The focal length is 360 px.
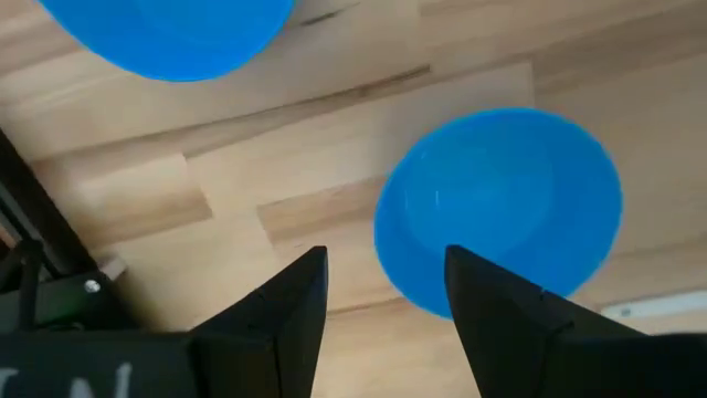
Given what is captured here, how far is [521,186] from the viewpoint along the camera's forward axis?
0.689 feet

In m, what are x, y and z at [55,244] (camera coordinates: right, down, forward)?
(-0.196, 0.028, 0.230)

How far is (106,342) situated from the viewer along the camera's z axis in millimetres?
35

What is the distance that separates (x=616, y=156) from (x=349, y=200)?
159 millimetres

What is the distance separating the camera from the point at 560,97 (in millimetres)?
193

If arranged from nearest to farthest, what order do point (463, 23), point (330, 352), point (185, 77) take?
point (185, 77) → point (463, 23) → point (330, 352)

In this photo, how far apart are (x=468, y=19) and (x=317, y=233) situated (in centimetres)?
15.1

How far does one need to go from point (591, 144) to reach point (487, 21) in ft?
0.258

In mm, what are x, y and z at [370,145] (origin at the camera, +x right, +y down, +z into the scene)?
(8, -33, 209)

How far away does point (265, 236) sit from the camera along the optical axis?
0.782 ft

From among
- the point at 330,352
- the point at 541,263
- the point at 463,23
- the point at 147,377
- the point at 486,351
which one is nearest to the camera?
the point at 147,377

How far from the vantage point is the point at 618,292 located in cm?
24.4

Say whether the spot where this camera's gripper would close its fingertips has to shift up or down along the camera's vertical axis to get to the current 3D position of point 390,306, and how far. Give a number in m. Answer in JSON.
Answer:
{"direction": "down", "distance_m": 0.056}

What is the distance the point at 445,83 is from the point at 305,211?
113mm

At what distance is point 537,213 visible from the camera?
214 millimetres

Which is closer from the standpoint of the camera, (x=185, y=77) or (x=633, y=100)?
(x=185, y=77)

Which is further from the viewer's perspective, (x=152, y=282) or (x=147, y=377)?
(x=152, y=282)

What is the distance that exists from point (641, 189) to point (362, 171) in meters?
0.170

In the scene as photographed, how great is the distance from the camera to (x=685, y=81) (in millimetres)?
190

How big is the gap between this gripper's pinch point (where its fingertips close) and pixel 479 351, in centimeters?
3.6

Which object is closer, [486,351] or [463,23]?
[486,351]

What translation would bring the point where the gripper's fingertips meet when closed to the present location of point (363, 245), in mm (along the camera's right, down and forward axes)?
(-5, 10, 128)

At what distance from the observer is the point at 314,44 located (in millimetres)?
188

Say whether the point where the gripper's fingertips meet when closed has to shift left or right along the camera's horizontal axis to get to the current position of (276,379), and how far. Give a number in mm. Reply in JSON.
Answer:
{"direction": "left", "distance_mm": 23}

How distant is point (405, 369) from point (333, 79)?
0.226 meters

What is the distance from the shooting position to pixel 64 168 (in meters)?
0.225

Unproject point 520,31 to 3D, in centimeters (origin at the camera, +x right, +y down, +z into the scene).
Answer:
(8.4, -8.7, 18.0)
